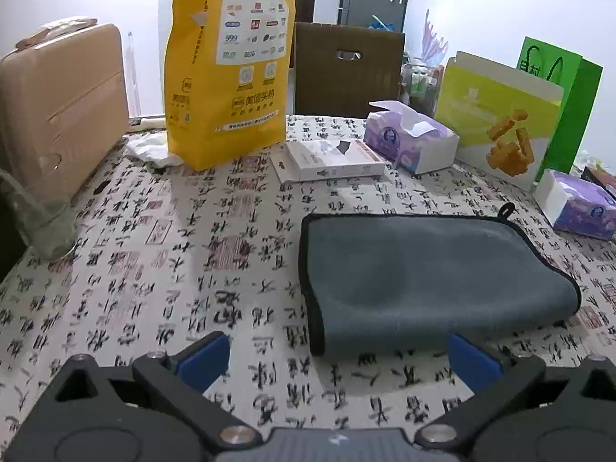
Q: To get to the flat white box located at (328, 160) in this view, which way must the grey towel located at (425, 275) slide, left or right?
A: left
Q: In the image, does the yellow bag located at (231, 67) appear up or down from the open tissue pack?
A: up
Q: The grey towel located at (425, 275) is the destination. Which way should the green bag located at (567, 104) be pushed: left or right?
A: left
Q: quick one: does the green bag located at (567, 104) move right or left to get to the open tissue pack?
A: left
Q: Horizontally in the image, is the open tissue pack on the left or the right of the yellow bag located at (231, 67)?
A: right
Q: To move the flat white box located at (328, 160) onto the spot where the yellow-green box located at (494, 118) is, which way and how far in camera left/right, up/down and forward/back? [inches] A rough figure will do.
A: right by 11 inches, up by 4 inches, forward by 1 inch
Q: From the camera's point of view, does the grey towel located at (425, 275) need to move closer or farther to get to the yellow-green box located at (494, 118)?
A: farther
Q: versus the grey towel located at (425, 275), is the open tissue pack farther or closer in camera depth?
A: farther
